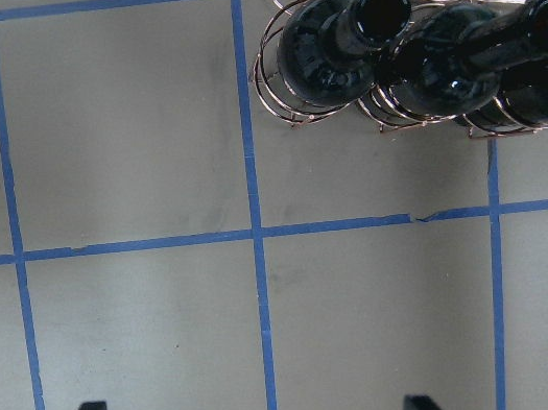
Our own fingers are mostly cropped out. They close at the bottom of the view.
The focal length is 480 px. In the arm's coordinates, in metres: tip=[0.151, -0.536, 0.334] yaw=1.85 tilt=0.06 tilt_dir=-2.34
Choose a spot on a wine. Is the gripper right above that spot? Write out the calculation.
Wine: pixel (333, 38)
Going straight down, the gripper lands at: (238, 273)
Offset right in the picture ~ 0.054 m
Offset up in the picture ~ 0.163 m
Picture right, in the arm's axes = (cos(yaw), sin(yaw)) = (cos(1.85), sin(1.85)) = (-0.276, 0.961)
Picture up, in the arm's axes = (-sin(yaw), cos(yaw)) = (-0.961, -0.276)
Move = offset right * picture right + offset up * picture up = 0.054 * (-0.276, 0.961) + 0.163 * (-0.961, -0.276) = (-0.172, 0.007) m
New position = tip + move = (0.151, -0.536) + (-0.172, 0.007) = (-0.021, -0.529) m
Length of the move = sqrt((-0.172)**2 + 0.007**2) = 0.172 m
Lined up (within 0.02 m)? 0.172 >= 0.02, so no
